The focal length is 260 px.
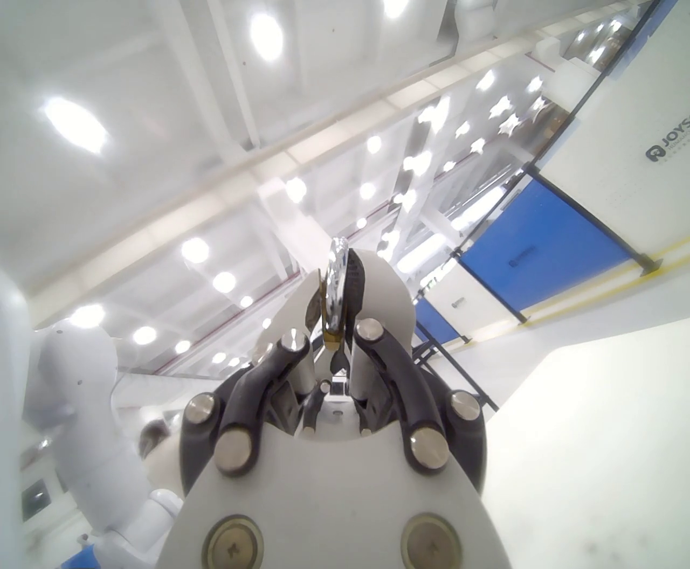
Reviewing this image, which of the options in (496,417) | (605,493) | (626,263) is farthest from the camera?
(626,263)

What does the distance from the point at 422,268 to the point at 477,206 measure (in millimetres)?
1691

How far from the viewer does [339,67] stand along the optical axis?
270.0cm

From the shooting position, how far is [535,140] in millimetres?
4455

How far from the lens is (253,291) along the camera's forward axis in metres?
4.669

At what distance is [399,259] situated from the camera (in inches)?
229.06

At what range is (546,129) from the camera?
420.7 centimetres

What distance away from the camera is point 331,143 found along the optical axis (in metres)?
2.800

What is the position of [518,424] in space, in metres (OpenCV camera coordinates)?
(0.326, 0.283, 0.464)

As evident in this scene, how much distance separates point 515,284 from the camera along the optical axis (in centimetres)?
279.1

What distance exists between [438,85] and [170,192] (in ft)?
10.808

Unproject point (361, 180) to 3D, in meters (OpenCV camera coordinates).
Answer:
(0.285, -1.438, 4.049)

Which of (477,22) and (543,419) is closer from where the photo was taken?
(543,419)

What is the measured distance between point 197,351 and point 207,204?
11.257ft

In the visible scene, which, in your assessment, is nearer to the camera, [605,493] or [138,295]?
[605,493]

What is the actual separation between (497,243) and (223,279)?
364.8 cm

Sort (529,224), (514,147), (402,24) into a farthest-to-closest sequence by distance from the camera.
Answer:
(514,147)
(402,24)
(529,224)

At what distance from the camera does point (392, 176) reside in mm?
4409

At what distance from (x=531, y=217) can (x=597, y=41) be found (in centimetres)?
437.0

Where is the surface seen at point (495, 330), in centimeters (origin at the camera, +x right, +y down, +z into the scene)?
(196.6, 73.8, 330.3)

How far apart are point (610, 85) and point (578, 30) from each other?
385.8 centimetres

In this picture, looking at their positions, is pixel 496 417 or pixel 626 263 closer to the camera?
pixel 496 417

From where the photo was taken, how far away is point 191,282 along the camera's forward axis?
138.96 inches
